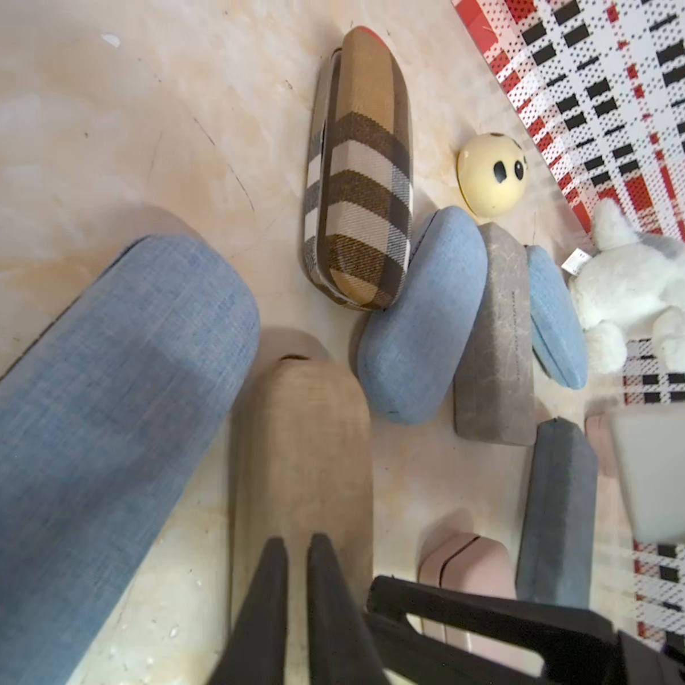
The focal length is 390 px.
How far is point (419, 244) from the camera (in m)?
0.26
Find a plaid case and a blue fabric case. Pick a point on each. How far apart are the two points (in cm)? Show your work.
Plaid case: pixel (356, 248), depth ≈ 18.7 cm
Blue fabric case: pixel (558, 334), depth ≈ 37.1 cm
Difference across the image ≈ 22.7 cm
Depth difference = 37.1 − 18.7 = 18.4 cm
Total distance = √(difference across the image² + depth difference²) = √(22.7² + 18.4²) = 29.2 cm
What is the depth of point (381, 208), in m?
0.20
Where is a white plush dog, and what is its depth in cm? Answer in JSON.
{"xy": [641, 291], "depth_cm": 44.1}
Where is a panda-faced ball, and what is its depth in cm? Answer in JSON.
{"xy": [493, 169], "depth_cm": 32.4}
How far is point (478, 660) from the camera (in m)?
0.11
